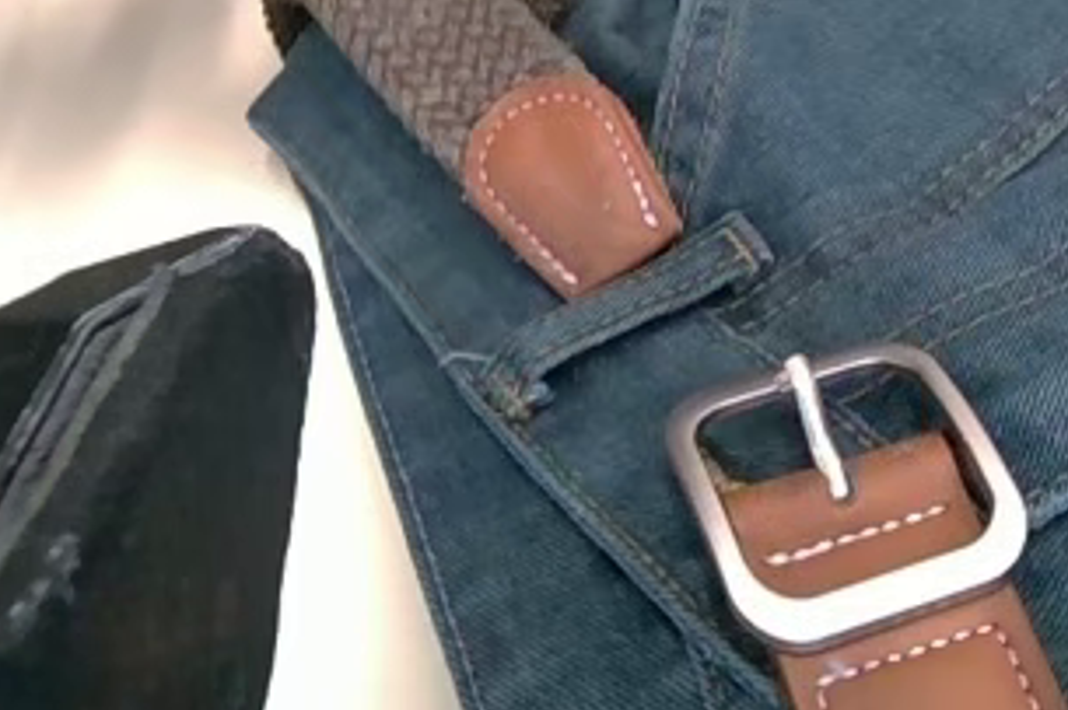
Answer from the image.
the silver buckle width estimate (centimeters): 3.9
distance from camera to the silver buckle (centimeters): 17.0
